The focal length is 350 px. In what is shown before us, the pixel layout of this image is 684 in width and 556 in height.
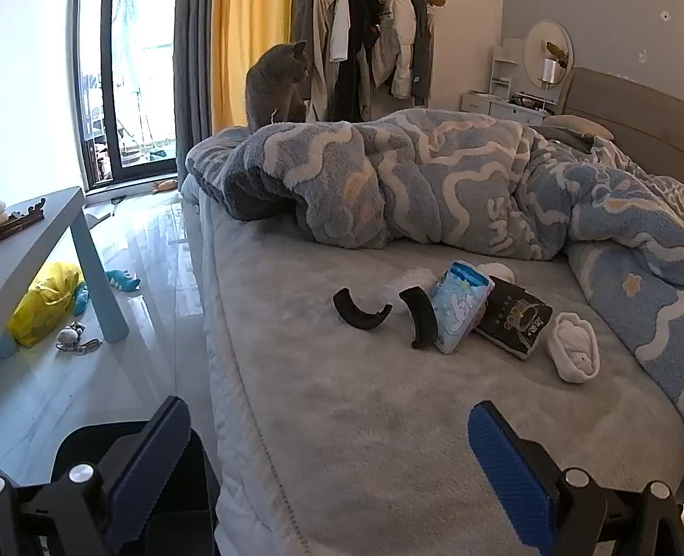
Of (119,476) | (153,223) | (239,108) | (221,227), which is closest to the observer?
(119,476)

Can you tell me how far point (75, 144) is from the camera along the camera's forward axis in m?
1.61

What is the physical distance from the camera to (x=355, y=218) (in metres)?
0.41

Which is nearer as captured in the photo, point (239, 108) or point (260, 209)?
point (260, 209)

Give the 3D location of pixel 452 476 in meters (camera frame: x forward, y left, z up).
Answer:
(0.185, -0.070, -0.122)

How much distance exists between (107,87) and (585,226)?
8.012 feet

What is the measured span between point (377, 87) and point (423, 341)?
83.79 inches

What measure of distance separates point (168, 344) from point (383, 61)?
1.92 metres

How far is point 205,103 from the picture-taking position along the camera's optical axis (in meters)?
1.64

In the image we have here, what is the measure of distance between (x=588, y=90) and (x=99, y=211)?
9.795ft

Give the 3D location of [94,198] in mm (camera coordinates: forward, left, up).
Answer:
(1806, 1577, 544)

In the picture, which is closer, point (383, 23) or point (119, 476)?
point (119, 476)

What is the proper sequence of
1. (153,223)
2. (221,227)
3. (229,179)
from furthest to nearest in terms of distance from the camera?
(153,223) > (221,227) > (229,179)

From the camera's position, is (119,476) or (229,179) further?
(229,179)

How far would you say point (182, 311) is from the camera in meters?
1.00

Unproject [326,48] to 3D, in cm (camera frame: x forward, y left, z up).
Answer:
(154.2, 6.4, 120.3)

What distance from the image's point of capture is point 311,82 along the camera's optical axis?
1.62 metres

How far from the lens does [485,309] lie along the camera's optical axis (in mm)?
303

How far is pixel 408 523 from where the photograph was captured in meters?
0.16

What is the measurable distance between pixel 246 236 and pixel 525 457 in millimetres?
436

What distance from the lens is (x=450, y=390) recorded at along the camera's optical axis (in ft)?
0.80

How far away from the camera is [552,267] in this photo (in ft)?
1.59

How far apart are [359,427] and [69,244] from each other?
5.722ft
